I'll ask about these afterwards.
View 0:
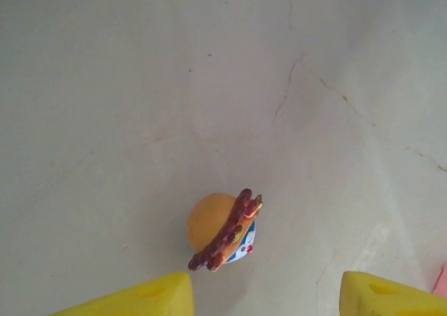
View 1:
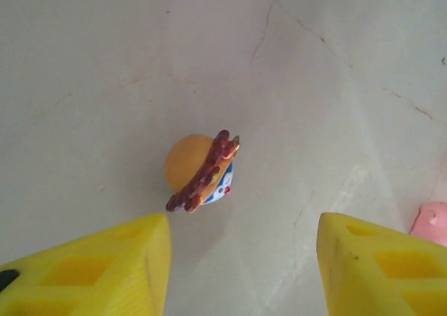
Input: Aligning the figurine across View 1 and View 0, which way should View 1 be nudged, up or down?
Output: down
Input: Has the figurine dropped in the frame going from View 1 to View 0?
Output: yes
